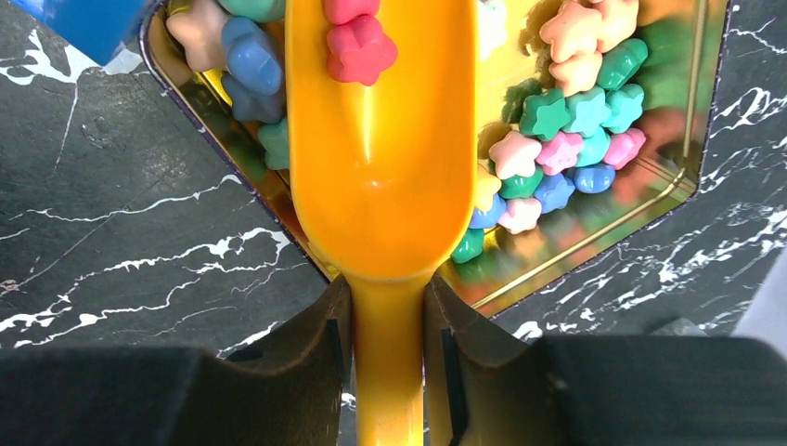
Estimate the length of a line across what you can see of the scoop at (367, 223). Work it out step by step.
Real size ≈ 5.4 cm
Edges: (301, 223), (467, 223)
Size in the image = 467 - 301 = 166 px
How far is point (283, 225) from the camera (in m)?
0.131
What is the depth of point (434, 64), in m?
0.140
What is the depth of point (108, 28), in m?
0.078
